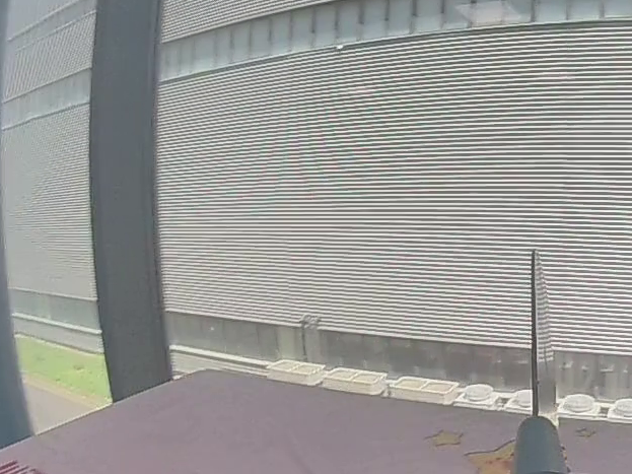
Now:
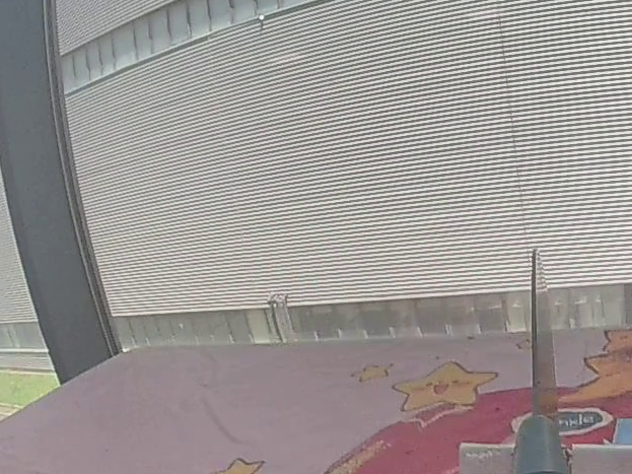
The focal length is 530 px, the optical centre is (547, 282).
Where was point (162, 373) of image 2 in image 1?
[240, 401]
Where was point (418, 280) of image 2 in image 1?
[468, 321]
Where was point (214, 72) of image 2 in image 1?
[294, 96]
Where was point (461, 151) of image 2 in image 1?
[524, 206]
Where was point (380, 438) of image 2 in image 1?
out of view
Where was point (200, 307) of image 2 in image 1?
[252, 314]
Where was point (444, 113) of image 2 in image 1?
[513, 167]
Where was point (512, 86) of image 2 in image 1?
[581, 151]
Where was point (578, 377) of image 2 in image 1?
out of view
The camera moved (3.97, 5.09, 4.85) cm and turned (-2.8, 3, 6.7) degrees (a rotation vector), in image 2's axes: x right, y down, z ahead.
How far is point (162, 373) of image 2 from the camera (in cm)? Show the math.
In image 1: (240, 401)
Lens distortion: too large to triangulate
Depth by eye: about 49.3 cm
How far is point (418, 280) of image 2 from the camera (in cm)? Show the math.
In image 1: (468, 321)
Lens distortion: small
Without the rotation = (468, 321) rotated by (2.8, -3, -6.7) degrees = (443, 306)
Shift in y = 306 - 280 = 26 px
Pixels from centre = 306 - 282 = 24 px
Depth = (focal length * move down - pixels from centre * move ahead) / shift = (530 * 5.09 - 24 * 4.85) / 26 = (2697.7 - 116.4) / 26 = 2581.3 / 26 = 99.3 cm
